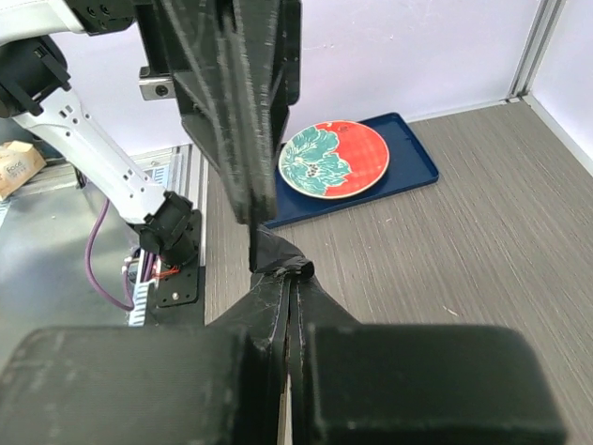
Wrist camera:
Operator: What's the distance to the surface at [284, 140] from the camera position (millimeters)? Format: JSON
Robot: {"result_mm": 850}
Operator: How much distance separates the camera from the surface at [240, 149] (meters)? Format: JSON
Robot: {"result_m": 0.128}
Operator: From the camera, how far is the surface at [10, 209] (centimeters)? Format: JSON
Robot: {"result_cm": 82.1}
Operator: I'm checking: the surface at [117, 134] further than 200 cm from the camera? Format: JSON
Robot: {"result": false}
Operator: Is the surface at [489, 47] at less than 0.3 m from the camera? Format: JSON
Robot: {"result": false}
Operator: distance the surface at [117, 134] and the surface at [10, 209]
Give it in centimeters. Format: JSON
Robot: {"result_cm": 29.8}
